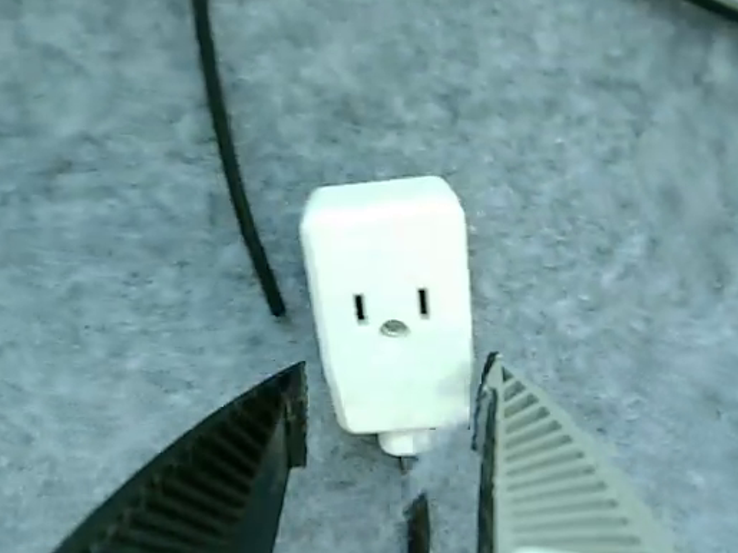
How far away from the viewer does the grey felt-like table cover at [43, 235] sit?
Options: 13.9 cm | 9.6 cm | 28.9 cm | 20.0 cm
13.9 cm
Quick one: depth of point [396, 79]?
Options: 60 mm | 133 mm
133 mm
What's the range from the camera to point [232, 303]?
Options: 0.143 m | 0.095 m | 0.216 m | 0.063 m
0.143 m
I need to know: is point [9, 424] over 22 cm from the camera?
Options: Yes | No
No
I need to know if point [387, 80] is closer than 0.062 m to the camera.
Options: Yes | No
No
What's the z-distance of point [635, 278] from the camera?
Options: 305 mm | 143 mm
143 mm
